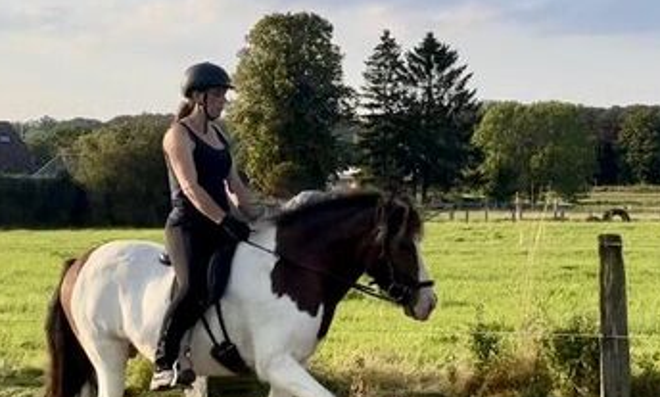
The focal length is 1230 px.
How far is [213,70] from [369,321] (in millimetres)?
9396

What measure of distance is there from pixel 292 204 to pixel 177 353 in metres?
1.24

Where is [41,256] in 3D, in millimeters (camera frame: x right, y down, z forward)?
(-7913, 1588, 34030)

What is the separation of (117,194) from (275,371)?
168ft

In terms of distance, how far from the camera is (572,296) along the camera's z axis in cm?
1811

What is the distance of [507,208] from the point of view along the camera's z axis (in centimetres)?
6721

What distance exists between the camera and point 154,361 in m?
8.13

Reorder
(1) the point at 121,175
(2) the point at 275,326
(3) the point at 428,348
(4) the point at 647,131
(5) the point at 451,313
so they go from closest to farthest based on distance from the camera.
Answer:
(2) the point at 275,326
(3) the point at 428,348
(5) the point at 451,313
(1) the point at 121,175
(4) the point at 647,131

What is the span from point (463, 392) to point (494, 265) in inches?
703

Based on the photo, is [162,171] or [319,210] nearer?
[319,210]

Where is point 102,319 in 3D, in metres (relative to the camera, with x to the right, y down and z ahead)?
(-1.57, 0.84, 8.53)

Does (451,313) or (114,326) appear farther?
(451,313)

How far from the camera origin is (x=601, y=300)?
956 centimetres

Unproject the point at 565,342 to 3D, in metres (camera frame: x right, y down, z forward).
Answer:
(1.89, 1.16, 9.75)

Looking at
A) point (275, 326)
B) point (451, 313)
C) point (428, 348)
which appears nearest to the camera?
point (275, 326)

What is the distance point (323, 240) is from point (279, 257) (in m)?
0.32

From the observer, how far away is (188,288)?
309 inches

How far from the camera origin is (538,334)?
9.98 meters

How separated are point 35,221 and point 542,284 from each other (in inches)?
1590

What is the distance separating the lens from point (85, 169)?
58414 mm

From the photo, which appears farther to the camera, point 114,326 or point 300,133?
point 300,133

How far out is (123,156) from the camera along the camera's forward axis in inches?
2290

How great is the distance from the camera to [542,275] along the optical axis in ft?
74.3
